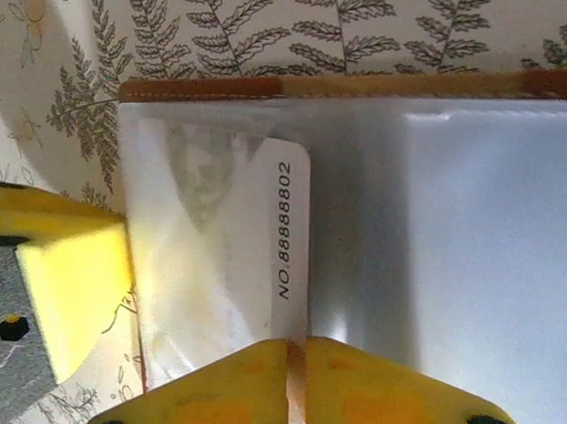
From the lens, the point at x=387, y=251 is about 9 centimetres away.
Relative to the camera, the point at x=81, y=75 sits at a depth of 15 centimetres.
The distance from the card holder @ x=491, y=251 to the point at x=453, y=365 is 2 centimetres.
In camera coordinates, the card holder @ x=491, y=251 has a depth of 8 centimetres.
The z-distance from the camera to the point at x=1, y=360 is 11 centimetres.
